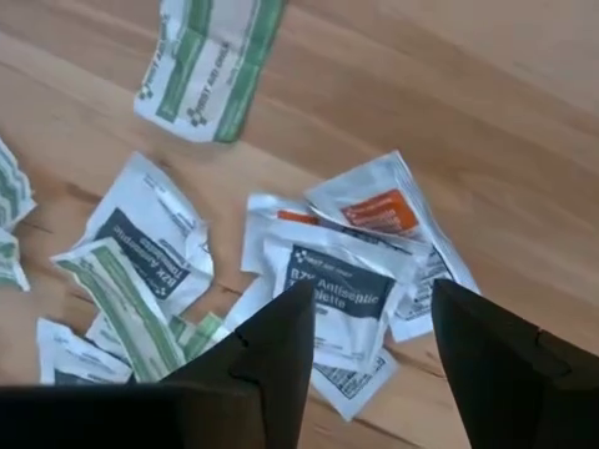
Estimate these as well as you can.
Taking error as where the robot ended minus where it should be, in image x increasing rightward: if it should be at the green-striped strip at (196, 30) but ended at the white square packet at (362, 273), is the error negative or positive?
Positive.

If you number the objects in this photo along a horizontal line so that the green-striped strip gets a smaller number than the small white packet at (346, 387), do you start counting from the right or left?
Left.

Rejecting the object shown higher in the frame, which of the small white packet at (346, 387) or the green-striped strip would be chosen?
The small white packet.

